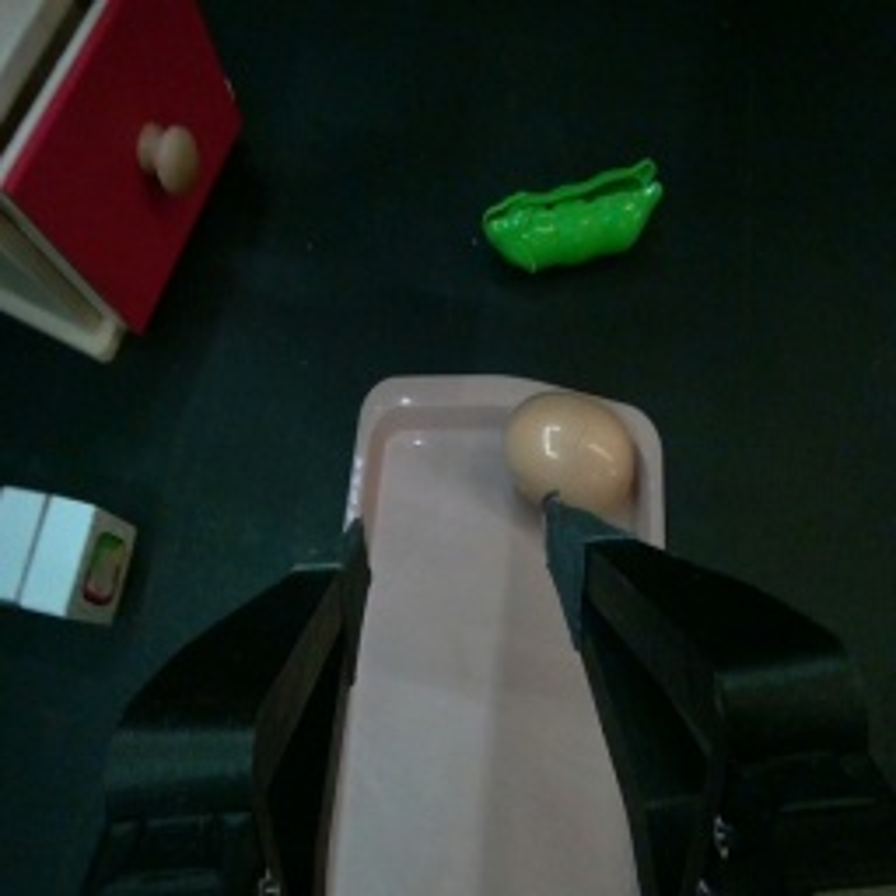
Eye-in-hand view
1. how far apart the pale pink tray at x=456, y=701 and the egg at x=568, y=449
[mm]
approx 100 mm
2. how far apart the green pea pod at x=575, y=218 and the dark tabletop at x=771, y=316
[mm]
approx 117 mm
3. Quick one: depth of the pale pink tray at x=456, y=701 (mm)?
Somewhere near 250 mm.
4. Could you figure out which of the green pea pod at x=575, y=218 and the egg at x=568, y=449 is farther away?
The green pea pod is the more distant one.
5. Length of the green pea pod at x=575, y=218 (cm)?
Looks like 8.9 cm.
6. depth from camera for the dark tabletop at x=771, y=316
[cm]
I'd say 29.7 cm.
